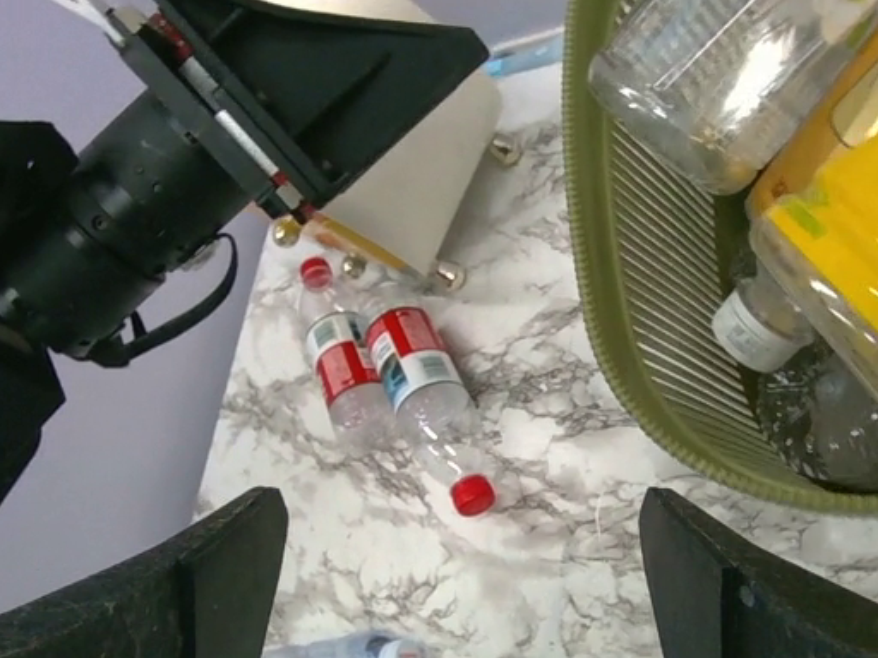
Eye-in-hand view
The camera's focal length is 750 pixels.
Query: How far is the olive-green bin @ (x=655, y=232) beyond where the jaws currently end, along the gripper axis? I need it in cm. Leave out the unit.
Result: 12.7
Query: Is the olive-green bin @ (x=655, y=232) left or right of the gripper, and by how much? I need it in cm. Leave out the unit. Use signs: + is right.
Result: 6.4
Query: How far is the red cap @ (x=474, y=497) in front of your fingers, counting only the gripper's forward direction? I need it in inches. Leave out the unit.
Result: 9.0
